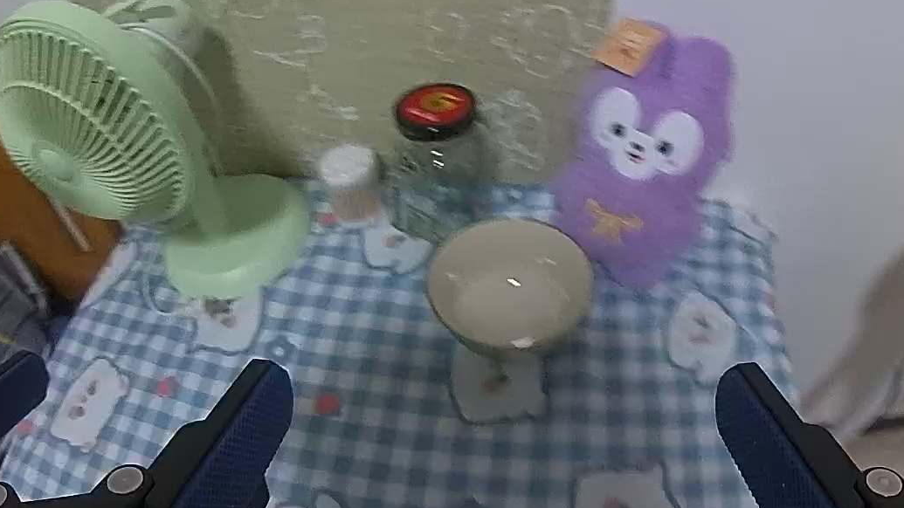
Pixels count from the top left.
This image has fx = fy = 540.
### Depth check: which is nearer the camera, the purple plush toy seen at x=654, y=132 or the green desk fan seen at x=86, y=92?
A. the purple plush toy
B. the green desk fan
B.

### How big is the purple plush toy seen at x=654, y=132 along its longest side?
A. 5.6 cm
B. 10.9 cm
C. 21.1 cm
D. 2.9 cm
C.

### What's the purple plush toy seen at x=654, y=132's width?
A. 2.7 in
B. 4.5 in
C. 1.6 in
B.

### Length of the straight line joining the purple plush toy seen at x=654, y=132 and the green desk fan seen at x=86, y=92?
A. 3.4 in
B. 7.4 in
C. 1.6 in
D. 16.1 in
D.

